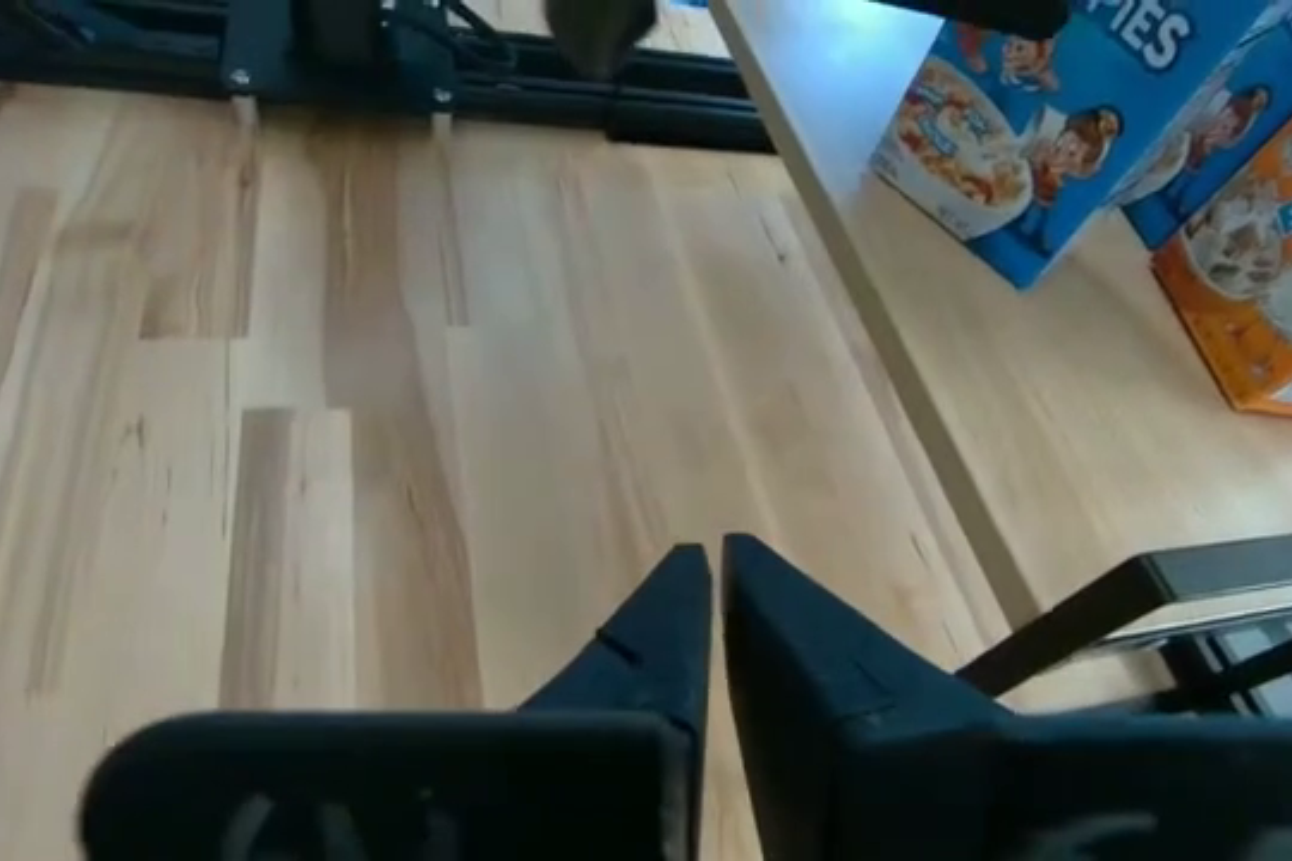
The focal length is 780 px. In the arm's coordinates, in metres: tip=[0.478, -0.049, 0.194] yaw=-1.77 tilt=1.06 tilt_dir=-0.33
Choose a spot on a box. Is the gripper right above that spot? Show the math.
Box: at (1278, 264)
Going straight down, the gripper lands at: (542, 847)
Offset right in the picture ~ 0.194 m
Offset up in the picture ~ 0.135 m
Picture right, in the arm's axes = (cos(yaw), sin(yaw)) = (cos(-1.77), sin(-1.77)) = (-0.198, -0.980)
Picture up, in the arm's axes = (-sin(yaw), cos(yaw)) = (0.980, -0.198)
Move = offset right * picture right + offset up * picture up = 0.194 * (-0.198, -0.980) + 0.135 * (0.980, -0.198) = (0.094, -0.217) m
Target = tip + move = (0.478, -0.049) + (0.094, -0.217) = (0.572, -0.266) m
Length of the move = sqrt(0.094**2 + (-0.217)**2) = 0.236 m
Lined up (within 0.02 m)? 0.236 >= 0.02, so no
